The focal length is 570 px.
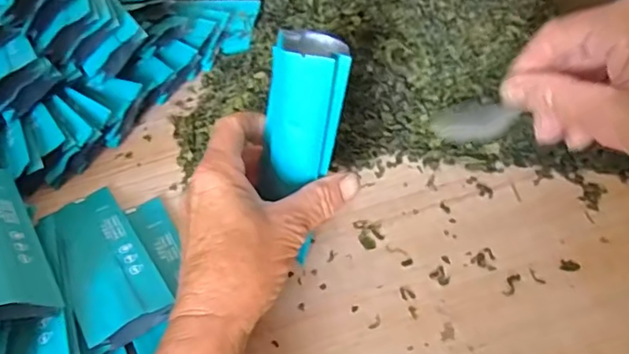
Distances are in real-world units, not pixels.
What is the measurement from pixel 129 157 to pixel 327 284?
0.189 meters

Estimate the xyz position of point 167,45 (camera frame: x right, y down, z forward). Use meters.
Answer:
(-0.128, -0.115, 0.489)

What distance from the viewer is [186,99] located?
18.81 inches

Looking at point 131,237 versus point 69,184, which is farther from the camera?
point 69,184

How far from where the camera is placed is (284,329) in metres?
0.335

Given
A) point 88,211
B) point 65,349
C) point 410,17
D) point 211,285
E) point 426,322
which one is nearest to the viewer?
point 211,285

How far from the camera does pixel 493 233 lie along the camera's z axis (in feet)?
1.260

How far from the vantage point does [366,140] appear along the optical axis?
0.431 meters

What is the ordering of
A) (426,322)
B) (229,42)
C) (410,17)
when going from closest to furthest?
(426,322) < (410,17) < (229,42)

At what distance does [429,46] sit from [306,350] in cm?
24.0

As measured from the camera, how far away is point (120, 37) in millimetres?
427

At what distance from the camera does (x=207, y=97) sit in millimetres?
471

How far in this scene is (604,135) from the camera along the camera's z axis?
0.899 ft

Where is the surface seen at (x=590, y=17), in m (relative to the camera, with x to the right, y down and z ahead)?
(0.119, -0.069, 0.268)

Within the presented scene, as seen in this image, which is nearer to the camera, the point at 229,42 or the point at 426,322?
the point at 426,322

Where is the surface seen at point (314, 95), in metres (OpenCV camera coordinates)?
(-0.001, -0.042, 0.302)

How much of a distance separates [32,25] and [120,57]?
0.245 feet

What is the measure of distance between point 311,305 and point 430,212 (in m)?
0.108

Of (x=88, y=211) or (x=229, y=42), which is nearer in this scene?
(x=88, y=211)

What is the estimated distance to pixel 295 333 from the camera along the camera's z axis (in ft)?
1.093

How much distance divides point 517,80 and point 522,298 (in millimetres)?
132

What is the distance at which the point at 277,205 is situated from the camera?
30.2 centimetres

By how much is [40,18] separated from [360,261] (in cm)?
30.7
